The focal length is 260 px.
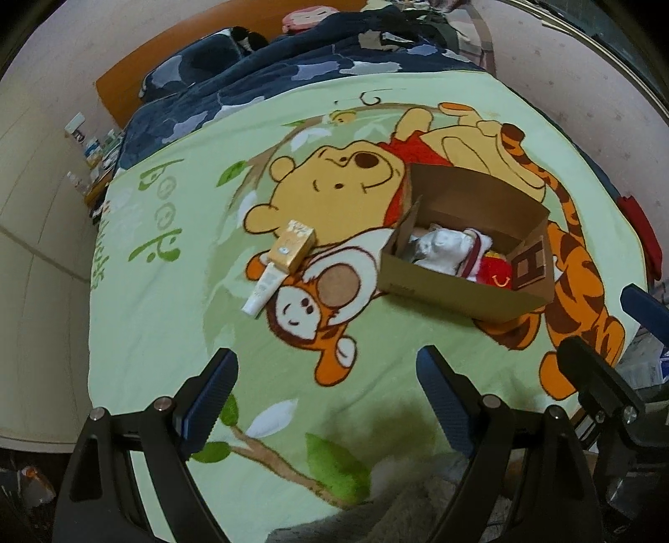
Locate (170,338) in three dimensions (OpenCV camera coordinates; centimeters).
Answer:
(-31.7, 11.9, 44.1)

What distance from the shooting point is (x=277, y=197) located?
52.2 cm

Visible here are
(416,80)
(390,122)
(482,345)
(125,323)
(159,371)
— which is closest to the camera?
(482,345)

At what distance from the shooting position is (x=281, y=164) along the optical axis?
0.56 m

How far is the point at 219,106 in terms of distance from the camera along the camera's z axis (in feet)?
2.53

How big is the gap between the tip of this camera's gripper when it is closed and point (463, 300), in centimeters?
26.4

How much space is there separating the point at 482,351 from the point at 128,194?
1068mm

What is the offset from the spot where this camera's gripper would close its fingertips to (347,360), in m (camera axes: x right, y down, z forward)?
(0.031, 0.090, 0.255)

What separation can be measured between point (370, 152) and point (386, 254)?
1.201 feet

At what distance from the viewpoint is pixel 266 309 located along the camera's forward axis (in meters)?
0.44

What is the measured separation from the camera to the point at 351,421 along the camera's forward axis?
348mm

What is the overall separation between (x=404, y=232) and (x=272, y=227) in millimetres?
276

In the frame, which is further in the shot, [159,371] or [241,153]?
[241,153]

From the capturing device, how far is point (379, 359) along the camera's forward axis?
1.241 ft

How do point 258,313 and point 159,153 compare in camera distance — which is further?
point 159,153

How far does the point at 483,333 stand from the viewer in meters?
0.37

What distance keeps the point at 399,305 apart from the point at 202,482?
49.4 cm

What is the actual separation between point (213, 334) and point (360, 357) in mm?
266

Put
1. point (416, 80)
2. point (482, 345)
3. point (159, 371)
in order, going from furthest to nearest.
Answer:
1. point (416, 80)
2. point (159, 371)
3. point (482, 345)

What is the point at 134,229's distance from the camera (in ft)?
1.89

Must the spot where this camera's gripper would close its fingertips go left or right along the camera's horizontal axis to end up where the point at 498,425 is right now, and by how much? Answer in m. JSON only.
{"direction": "right", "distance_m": 0.053}

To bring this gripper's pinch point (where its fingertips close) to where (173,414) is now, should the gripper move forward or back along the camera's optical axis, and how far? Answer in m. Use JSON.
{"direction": "back", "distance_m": 0.063}

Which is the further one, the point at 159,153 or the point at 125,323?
the point at 159,153

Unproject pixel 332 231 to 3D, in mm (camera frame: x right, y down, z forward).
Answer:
(9, -90, 472)

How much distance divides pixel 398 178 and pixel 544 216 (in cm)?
30.3

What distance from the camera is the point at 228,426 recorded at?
0.37 m

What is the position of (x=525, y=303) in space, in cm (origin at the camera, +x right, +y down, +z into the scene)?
(24.3, 2.8, 24.6)
